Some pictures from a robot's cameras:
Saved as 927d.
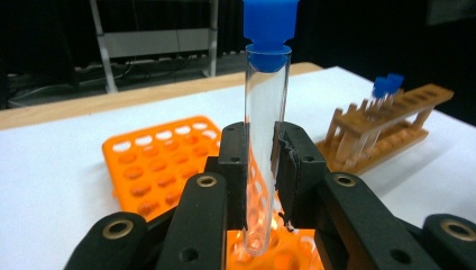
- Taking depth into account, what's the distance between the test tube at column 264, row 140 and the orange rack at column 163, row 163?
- About 7.3 inches apart.
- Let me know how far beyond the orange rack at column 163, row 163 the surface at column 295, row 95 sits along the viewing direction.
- The gap is 10.2 inches.
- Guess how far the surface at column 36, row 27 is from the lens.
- It's about 51.8 inches away.
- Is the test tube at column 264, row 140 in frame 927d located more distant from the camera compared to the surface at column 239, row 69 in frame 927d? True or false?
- false
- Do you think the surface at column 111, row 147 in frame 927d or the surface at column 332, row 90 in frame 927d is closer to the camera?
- the surface at column 111, row 147 in frame 927d
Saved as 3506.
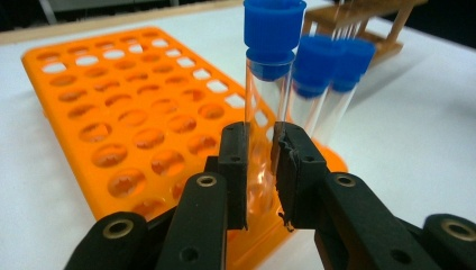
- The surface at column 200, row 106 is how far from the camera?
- Approximately 6.6 inches.
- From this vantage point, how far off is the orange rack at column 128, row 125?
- 6.0 inches.
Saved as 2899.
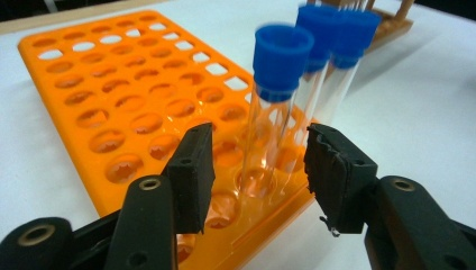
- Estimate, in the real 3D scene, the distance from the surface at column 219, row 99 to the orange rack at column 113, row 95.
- Best guess: 2.7 inches.
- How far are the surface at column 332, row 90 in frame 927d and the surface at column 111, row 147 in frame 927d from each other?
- It's about 17.9 inches.
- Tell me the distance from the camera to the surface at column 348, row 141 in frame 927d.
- Around 10.8 inches.
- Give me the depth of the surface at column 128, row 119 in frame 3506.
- Looks like 6.1 inches.
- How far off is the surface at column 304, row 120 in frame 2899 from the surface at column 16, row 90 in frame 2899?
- Just about 10.5 inches.
